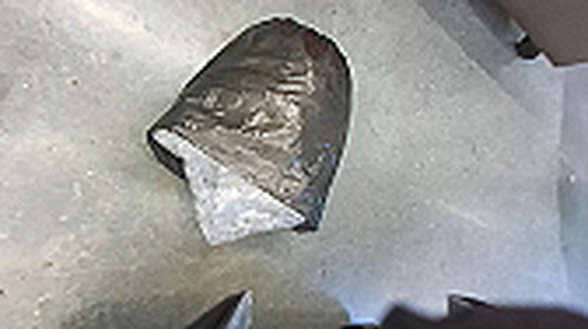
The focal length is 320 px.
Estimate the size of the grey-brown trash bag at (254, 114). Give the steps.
Actual size ≈ 31.4 cm
Opposite edges: (218, 55), (317, 216)
Size in the image = √((317 - 218)² + (216 - 55)²) = 189 px
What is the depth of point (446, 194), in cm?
99.7
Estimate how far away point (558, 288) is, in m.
1.40
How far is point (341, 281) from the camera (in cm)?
78.4
